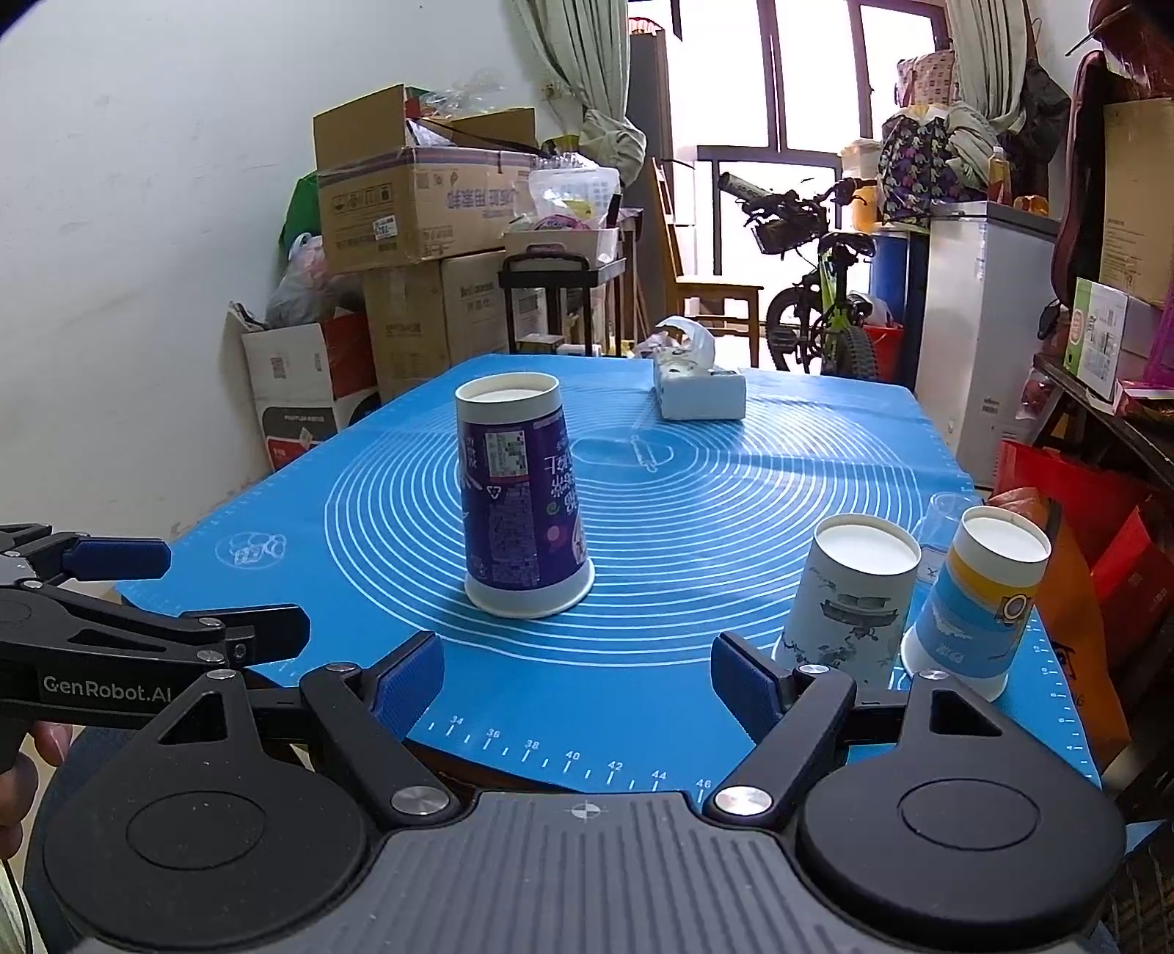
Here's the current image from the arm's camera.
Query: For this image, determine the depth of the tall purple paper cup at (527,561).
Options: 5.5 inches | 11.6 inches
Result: 11.6 inches
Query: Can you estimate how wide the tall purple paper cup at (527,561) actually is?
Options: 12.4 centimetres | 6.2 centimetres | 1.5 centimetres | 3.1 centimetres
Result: 6.2 centimetres
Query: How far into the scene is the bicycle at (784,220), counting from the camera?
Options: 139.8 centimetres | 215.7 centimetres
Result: 139.8 centimetres
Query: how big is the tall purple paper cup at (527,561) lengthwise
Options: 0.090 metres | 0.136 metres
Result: 0.136 metres
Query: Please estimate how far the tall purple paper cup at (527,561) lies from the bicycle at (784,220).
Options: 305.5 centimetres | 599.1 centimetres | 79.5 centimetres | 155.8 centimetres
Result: 155.8 centimetres
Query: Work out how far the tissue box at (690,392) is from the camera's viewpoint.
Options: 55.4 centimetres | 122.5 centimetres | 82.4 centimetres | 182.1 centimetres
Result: 55.4 centimetres
